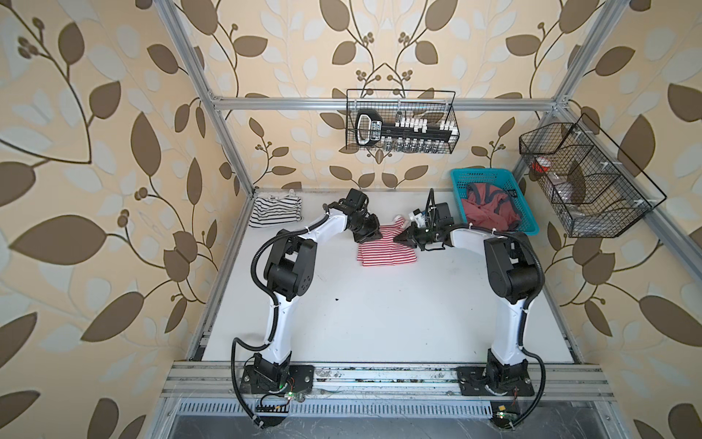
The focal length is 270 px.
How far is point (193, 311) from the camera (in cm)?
84.2
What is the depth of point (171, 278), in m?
0.769
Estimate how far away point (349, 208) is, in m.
0.764
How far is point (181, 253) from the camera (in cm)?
81.4
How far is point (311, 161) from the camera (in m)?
1.145
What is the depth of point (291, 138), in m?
1.059
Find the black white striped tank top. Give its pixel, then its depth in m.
(270, 210), 1.122 m
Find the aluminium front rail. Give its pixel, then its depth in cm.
(182, 380), 76.7 cm
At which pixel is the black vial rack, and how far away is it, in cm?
(408, 134), 84.9 cm
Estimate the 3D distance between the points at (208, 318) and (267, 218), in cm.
41.0
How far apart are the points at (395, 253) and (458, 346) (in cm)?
35.5
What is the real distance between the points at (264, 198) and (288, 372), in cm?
70.4
